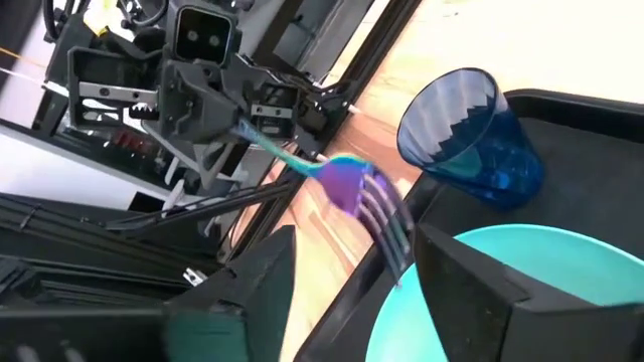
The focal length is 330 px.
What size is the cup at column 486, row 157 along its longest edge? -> 12.8 cm
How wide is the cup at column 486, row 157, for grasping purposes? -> 7.7 cm
